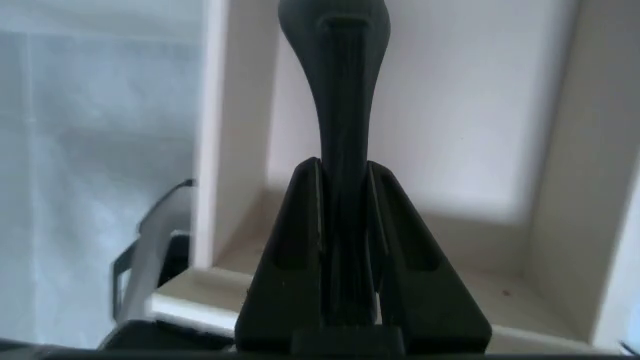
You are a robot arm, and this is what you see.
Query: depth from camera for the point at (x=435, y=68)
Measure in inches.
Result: 15.6 inches.
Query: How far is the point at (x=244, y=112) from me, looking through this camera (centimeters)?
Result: 33.1 centimeters.
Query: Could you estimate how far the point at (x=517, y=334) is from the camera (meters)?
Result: 0.288 meters.
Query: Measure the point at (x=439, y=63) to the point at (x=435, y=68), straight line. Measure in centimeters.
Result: 0.7 centimeters.
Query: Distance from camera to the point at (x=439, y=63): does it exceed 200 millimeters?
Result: Yes.
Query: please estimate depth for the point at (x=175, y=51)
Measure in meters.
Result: 0.904 meters.
